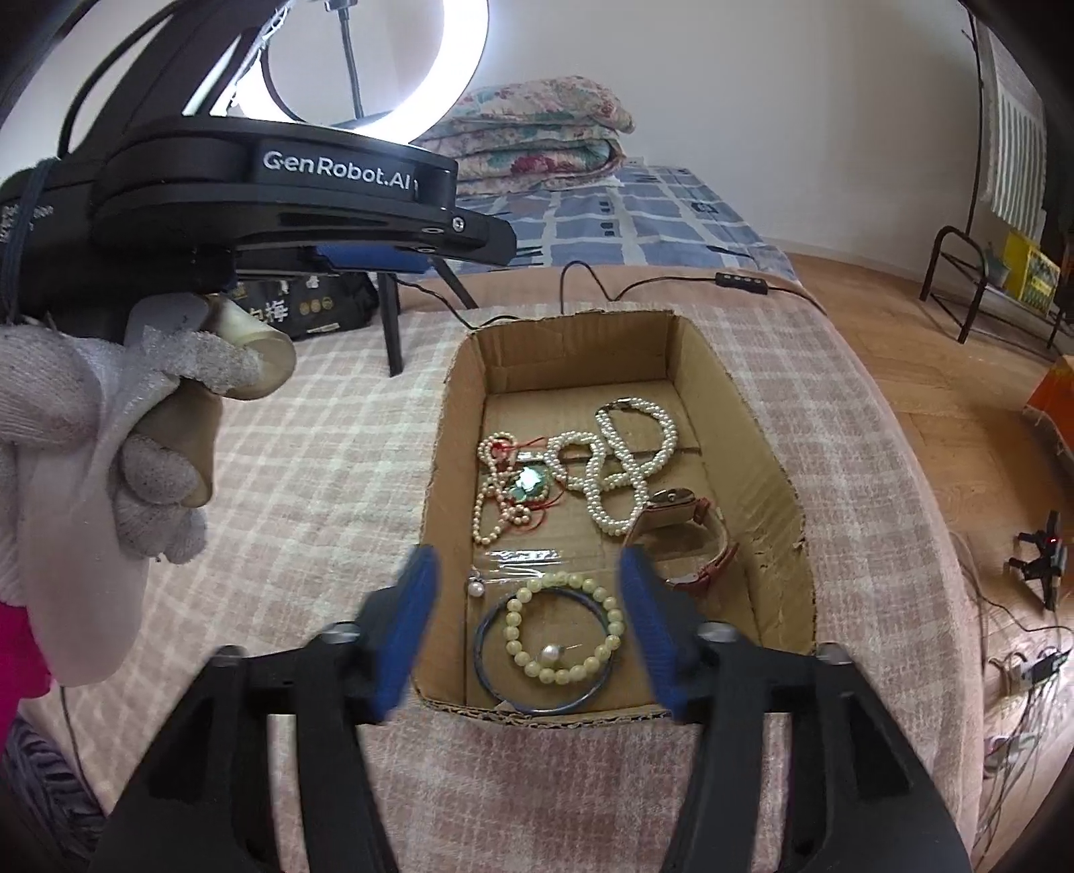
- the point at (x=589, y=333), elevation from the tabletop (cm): 4.6
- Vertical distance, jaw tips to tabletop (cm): 9.6
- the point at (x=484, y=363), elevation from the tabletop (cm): 3.2
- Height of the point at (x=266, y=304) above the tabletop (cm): 6.3
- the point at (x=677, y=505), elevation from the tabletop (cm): 2.5
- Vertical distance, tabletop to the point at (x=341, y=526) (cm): 0.0
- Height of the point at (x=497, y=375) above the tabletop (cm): 1.9
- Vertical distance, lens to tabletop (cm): 21.5
